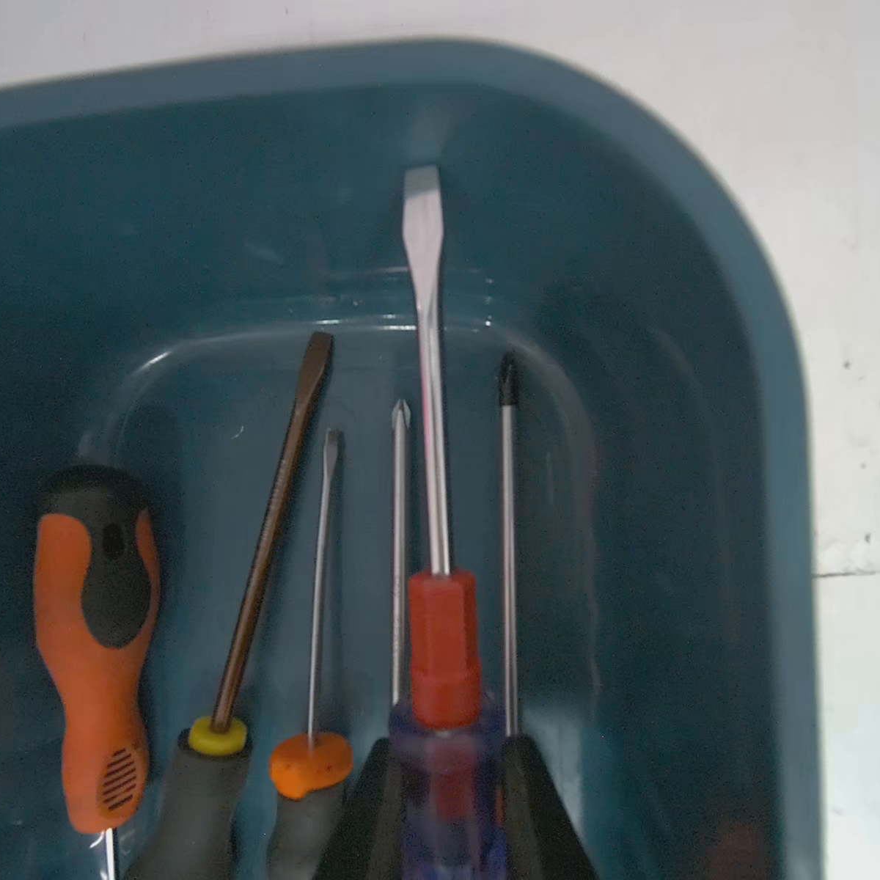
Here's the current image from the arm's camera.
Input: To move the dark teal storage box at 48,276 closer to the middle of the picture, which way would it have to go, left or right?
Output: right
Input: Which direction, right or left, would the handle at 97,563 travel in this view if relocated to the gripper's other side?
Output: right
Input: If the camera image were mistakenly flipped horizontally, would the handle appear to the right or left of the gripper?
Output: right
